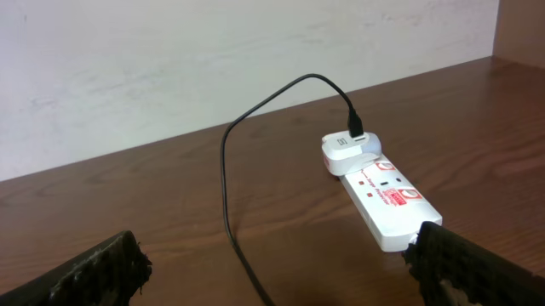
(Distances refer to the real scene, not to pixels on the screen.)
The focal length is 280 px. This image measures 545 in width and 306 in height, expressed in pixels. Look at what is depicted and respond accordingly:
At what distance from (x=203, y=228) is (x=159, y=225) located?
69mm

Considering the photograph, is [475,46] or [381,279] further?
[475,46]

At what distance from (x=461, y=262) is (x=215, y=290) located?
24.8cm

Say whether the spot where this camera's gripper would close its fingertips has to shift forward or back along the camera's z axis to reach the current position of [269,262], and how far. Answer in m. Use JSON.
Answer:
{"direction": "forward", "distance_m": 0.189}

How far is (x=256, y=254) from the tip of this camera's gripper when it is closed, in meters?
0.215

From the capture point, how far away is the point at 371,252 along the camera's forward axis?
10.47 inches

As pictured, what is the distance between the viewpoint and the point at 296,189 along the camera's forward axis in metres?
0.368

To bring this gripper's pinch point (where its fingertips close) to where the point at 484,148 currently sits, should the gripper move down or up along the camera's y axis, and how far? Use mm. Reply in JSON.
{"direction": "up", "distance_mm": 39}

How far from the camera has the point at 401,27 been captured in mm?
561

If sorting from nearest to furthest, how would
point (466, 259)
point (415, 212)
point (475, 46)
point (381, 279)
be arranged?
1. point (466, 259)
2. point (381, 279)
3. point (415, 212)
4. point (475, 46)

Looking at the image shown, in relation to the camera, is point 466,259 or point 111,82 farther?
point 111,82

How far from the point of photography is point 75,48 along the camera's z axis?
1.697ft

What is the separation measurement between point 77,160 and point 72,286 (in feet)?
2.275

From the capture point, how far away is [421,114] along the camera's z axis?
0.463m

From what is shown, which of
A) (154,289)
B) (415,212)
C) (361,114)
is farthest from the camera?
(361,114)

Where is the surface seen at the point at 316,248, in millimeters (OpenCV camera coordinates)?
(48, 100, 284)

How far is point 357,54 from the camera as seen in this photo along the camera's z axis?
580 mm

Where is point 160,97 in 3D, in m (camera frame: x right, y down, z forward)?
(-0.230, -0.115, 0.581)

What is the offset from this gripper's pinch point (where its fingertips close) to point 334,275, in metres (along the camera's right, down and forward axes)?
(0.060, 0.080, 0.160)

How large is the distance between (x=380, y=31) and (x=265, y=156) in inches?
14.22

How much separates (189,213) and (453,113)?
1.434 feet

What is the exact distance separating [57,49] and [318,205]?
1.821 ft

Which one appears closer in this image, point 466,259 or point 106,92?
point 466,259

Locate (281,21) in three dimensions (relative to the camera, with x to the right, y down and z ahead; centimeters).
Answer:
(2.2, -25.2, 53.3)

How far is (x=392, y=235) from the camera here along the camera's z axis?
0.823ft

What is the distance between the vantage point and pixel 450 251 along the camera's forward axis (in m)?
0.077

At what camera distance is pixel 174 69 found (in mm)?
556
